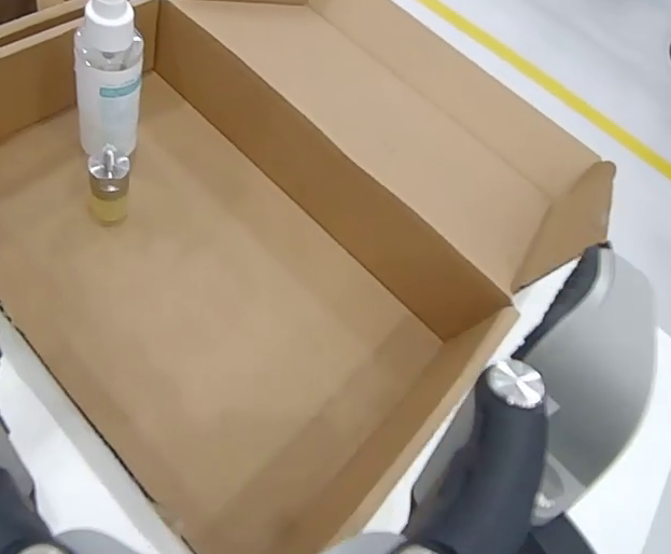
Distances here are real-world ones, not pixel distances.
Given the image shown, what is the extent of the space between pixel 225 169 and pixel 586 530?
13.43 inches

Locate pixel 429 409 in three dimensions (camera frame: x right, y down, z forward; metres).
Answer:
(0.046, 0.068, 0.284)

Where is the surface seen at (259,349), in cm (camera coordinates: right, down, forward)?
(-5.0, 4.5, 32.3)

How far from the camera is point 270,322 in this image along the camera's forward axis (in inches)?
13.14

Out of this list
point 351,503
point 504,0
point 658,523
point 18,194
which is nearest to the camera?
point 351,503

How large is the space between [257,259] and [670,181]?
191.0 cm

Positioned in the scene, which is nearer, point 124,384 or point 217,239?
point 124,384

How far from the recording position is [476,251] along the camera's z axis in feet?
1.118

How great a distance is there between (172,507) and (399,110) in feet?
1.117

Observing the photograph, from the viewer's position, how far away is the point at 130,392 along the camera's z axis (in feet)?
0.926

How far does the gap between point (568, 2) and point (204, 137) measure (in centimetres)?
250.2

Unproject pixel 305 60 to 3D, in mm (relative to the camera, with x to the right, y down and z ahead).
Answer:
(-26, -172, 399)

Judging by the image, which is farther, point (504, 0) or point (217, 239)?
point (504, 0)

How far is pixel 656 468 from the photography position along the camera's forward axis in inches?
15.54

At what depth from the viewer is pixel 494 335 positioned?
0.310 metres

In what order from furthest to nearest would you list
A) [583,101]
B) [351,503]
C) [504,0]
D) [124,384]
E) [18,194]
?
[504,0] → [583,101] → [18,194] → [124,384] → [351,503]

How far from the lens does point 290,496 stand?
0.290 m

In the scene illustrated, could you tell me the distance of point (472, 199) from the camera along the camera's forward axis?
0.390 meters

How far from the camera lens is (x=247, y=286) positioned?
340mm

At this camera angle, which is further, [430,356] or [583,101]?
[583,101]

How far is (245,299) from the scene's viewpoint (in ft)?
1.100

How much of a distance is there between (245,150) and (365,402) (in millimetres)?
204

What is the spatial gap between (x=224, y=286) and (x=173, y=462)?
0.367 ft
